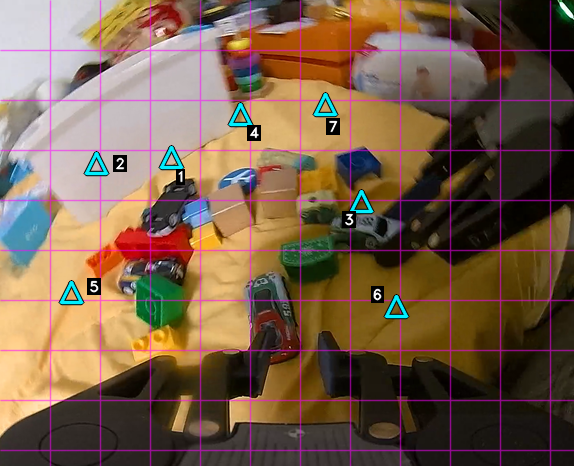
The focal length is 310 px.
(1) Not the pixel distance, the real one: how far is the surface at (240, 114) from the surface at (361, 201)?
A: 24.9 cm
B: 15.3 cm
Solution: A
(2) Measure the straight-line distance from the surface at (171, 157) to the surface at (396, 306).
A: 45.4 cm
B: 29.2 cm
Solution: B
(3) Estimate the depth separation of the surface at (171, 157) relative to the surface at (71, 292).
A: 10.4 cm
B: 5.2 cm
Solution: A
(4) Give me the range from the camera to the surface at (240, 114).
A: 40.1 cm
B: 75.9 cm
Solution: A
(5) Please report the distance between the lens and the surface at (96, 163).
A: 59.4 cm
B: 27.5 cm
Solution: B
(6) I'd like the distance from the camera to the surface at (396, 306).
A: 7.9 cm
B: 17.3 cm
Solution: B
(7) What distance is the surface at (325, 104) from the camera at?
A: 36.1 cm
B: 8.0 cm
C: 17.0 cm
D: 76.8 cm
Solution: A
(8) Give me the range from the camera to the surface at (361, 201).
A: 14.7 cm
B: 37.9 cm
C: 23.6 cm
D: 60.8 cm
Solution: C
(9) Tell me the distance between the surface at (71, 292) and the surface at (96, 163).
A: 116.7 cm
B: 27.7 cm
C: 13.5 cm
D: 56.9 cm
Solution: C
